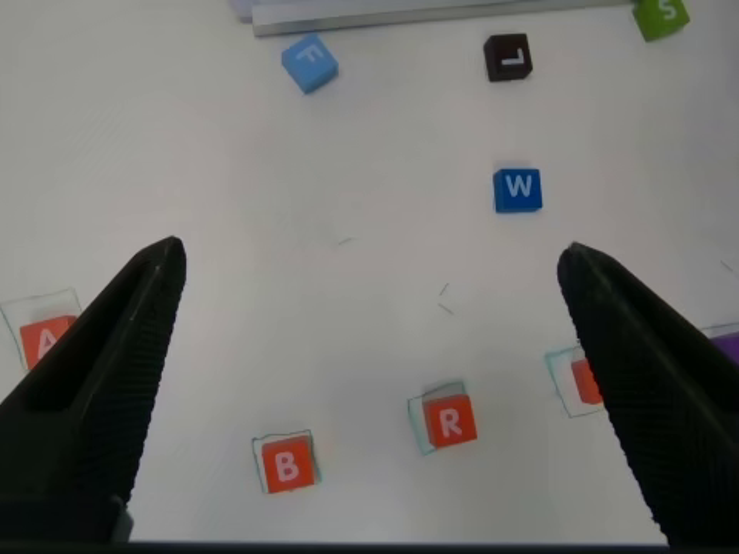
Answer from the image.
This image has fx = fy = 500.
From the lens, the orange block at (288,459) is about 31.7 cm away.
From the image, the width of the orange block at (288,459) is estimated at 3.1 cm.
